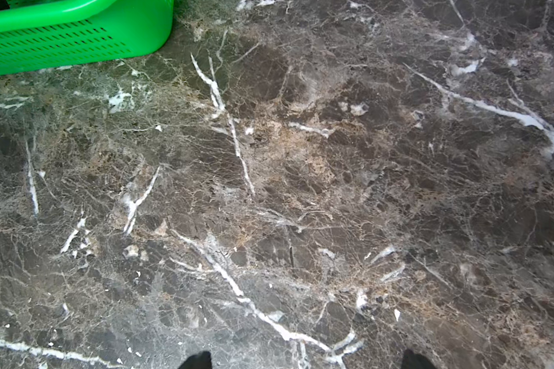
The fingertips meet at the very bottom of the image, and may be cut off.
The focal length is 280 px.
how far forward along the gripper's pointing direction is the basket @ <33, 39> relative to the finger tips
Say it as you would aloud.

twenty-five centimetres

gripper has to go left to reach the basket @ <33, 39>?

yes

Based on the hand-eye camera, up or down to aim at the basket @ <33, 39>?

up

